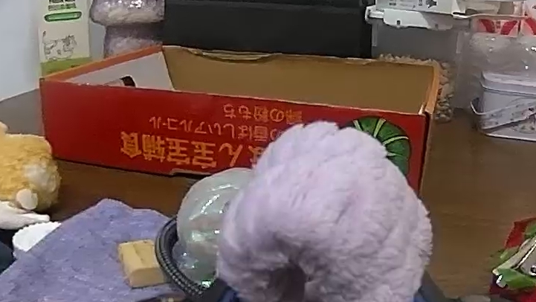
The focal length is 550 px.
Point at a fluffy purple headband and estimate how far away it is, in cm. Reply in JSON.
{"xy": [323, 248], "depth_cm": 10.8}
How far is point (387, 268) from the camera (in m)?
0.112
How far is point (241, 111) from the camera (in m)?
0.391
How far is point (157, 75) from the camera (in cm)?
62.0
